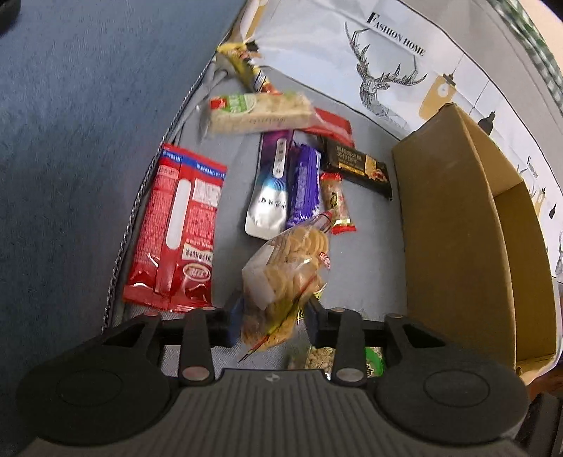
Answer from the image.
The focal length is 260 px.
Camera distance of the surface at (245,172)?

Approximately 25.1 centimeters.

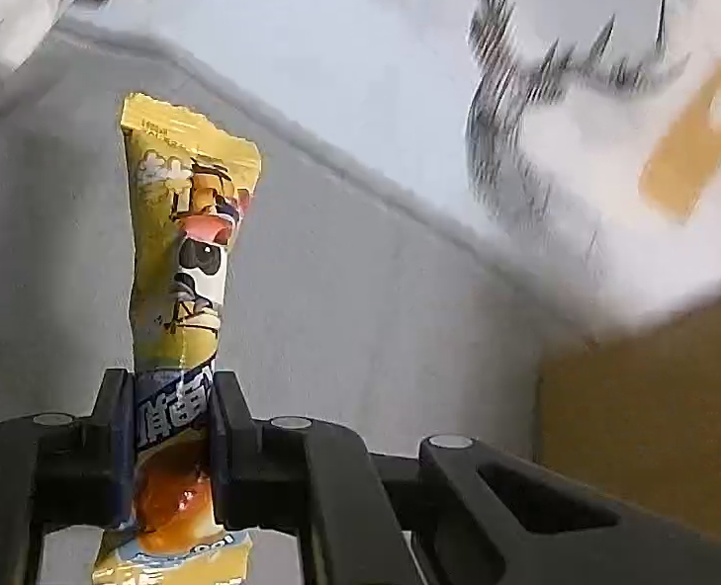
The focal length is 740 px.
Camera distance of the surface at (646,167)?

Approximately 46.9 centimeters.

